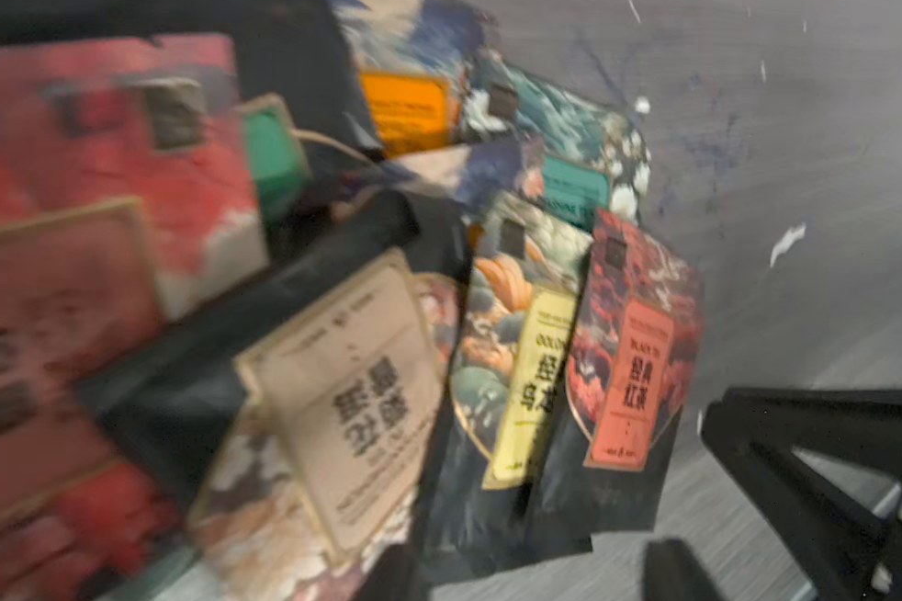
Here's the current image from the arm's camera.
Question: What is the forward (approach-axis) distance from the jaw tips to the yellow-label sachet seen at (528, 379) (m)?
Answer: 0.063 m

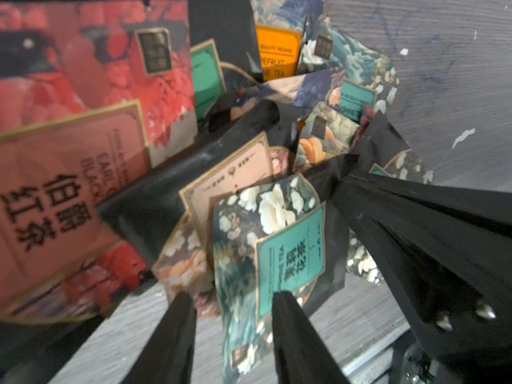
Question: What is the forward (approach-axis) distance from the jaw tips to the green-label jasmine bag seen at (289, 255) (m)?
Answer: 0.014 m

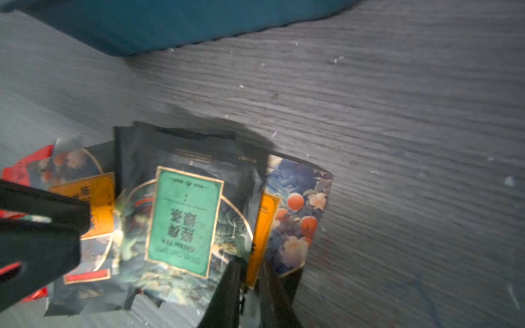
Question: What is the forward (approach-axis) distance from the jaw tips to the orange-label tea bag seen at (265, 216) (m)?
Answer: 0.007 m

